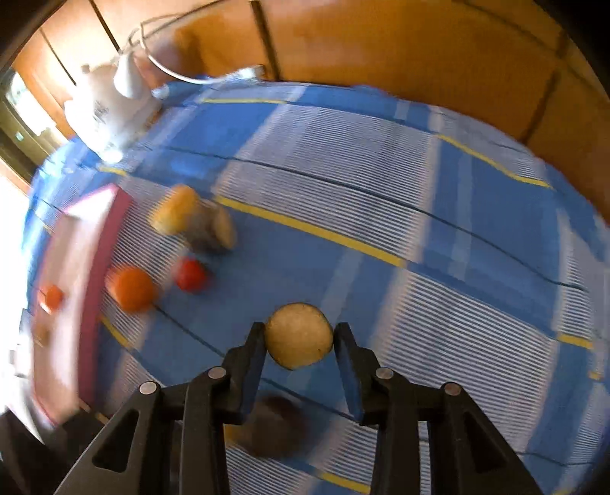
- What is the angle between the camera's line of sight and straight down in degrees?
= 25
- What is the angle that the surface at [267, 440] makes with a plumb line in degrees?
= 87
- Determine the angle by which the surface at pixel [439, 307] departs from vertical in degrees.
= 90
